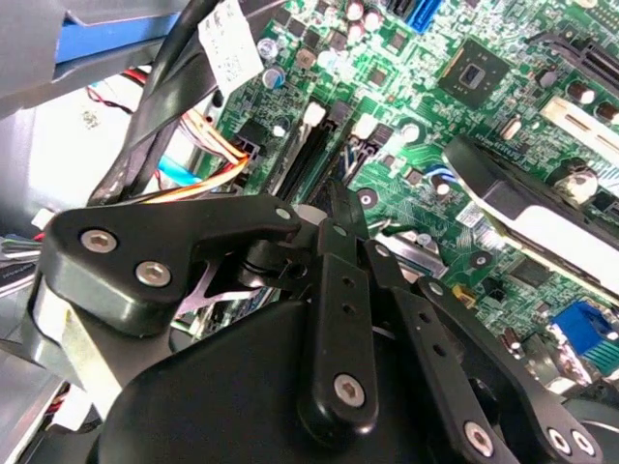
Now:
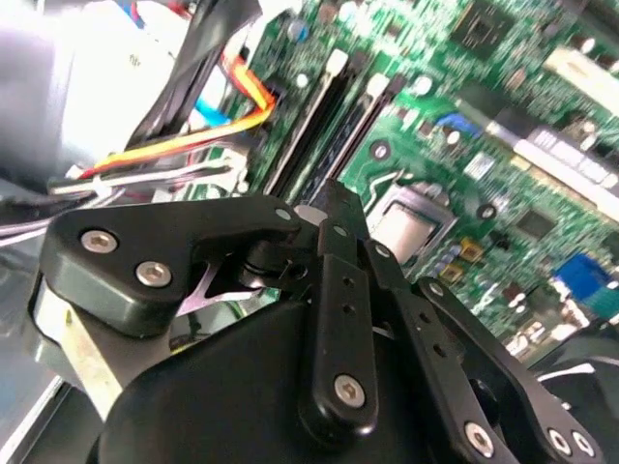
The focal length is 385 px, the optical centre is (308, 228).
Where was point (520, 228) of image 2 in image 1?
[515, 276]
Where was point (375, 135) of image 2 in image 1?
[360, 183]
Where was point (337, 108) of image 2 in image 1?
[318, 156]
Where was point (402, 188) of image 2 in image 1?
[390, 236]
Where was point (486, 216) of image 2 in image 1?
[479, 263]
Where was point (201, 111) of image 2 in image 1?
[166, 172]
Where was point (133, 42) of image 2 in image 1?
[88, 99]
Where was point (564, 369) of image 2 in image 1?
hidden
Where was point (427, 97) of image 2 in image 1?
[416, 144]
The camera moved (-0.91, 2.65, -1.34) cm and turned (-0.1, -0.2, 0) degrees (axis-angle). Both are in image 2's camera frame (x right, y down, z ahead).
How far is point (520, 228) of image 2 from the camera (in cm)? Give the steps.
In image 1: (515, 276)
Lens distortion: small
With the camera's turn undone = (515, 276) rotated by (0.1, 0.2, 0) degrees = (517, 275)
Shift in y = 275 - 228 = 47 px
Pixels from centre = 275 - 228 = 47 px
Depth = (focal length * move down - pixels from centre * move ahead) / shift = (385 * 2.65 - 47 * (-1.34)) / 47 = (1020.25 - (-62.98)) / 47 = 1083.23 / 47 = 23.0 cm
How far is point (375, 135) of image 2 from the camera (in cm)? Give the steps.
In image 1: (360, 183)
Lens distortion: small
With the camera's turn undone = (360, 183) rotated by (0.1, 0.2, 0) degrees = (361, 182)
Shift in y = 182 - 135 = 47 px
Pixels from centre = 182 - 228 = -46 px
Depth = (focal length * move down - pixels from centre * move ahead) / shift = (385 * 2.65 - (-46) * (-1.34)) / 47 = (1020.25 - 61.64) / 47 = 958.61 / 47 = 20.4 cm
